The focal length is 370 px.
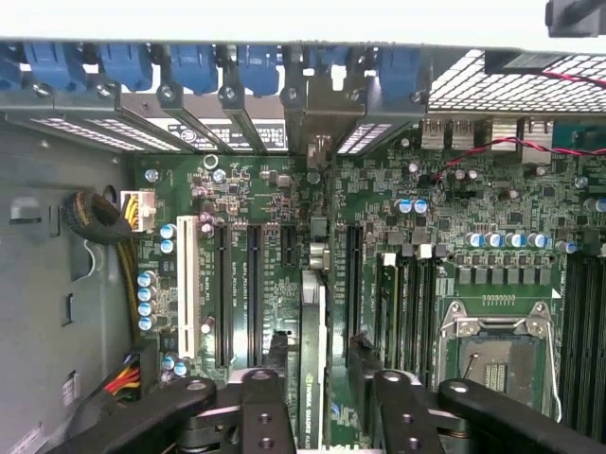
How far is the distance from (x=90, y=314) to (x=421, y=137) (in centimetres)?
20.8

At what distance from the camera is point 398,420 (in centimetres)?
8.2

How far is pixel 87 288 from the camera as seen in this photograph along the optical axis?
0.630 feet

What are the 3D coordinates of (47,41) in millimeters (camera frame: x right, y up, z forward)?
(-58, 43, 83)

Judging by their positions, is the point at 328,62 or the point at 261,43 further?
the point at 328,62

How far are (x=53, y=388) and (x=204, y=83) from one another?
0.498 ft

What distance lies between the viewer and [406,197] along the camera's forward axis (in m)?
0.23

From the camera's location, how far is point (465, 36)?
0.08 meters

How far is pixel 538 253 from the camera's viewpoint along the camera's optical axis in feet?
0.78

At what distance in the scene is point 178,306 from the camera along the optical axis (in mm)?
235

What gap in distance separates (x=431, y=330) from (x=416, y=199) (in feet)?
0.28

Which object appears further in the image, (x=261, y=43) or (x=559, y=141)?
(x=559, y=141)

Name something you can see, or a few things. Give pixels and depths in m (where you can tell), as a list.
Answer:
- gpu [311,331]
- motherboard [398,189]: 0.233 m
- square silver processor socket [497,355]: 0.240 m

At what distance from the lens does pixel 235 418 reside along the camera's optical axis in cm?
9.3

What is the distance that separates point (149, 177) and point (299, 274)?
0.11 meters

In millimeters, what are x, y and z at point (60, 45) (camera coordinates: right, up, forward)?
(-69, 53, 105)

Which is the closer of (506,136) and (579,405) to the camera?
(506,136)

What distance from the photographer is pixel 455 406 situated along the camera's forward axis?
9.3 cm
